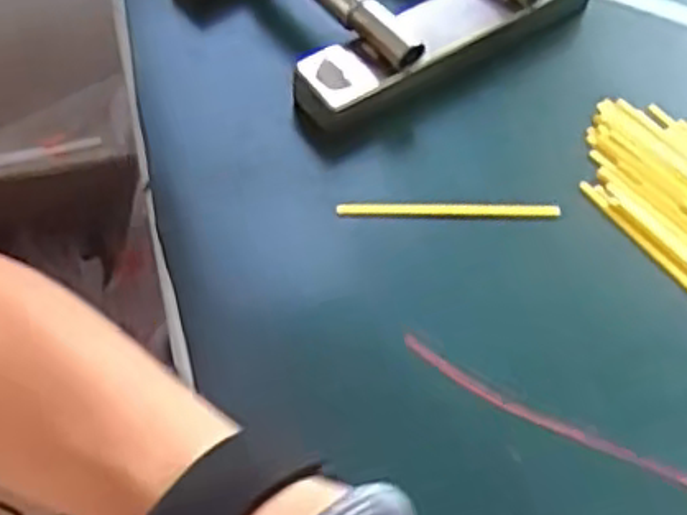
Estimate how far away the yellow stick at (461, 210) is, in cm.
46.3
